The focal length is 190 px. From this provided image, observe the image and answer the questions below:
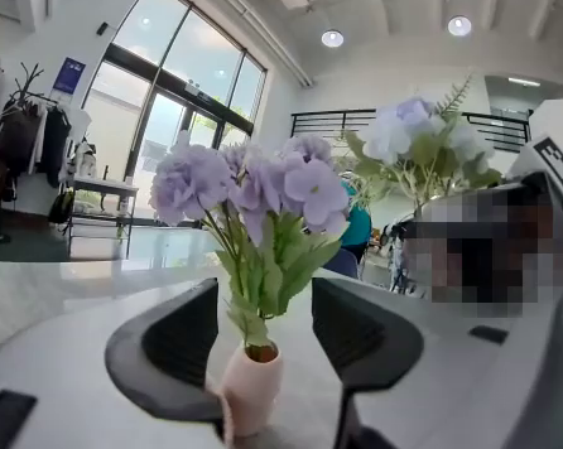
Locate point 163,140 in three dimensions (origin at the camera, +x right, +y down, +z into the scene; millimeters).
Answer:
(-2081, -1412, 2768)

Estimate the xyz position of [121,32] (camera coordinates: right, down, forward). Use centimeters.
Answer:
(-242.8, -278.9, 137.3)

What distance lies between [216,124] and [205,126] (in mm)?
313

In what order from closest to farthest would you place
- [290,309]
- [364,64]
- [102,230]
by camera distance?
1. [290,309]
2. [102,230]
3. [364,64]

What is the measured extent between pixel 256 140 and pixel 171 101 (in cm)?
220.4

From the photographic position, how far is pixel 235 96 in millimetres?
3739

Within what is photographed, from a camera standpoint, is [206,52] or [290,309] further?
[206,52]

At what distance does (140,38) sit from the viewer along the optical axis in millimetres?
1662

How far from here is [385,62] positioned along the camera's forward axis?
3749 millimetres

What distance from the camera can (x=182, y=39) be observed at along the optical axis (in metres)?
2.236

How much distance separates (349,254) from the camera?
2.795 ft

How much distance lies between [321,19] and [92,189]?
6061 millimetres

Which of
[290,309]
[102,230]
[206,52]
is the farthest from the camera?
[206,52]

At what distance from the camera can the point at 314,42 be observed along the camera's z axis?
4.044 m

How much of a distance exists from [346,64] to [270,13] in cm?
262.6

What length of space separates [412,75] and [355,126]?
7.056ft

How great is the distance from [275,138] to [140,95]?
11.516 ft

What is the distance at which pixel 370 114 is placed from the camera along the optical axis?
4.284m

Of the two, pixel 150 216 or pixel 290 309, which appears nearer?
pixel 290 309

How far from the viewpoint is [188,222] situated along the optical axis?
3782 millimetres

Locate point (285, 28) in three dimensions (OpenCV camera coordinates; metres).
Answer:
(0.237, -5.411, 3.619)

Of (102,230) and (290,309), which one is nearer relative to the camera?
(290,309)

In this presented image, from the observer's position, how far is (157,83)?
2.250 m
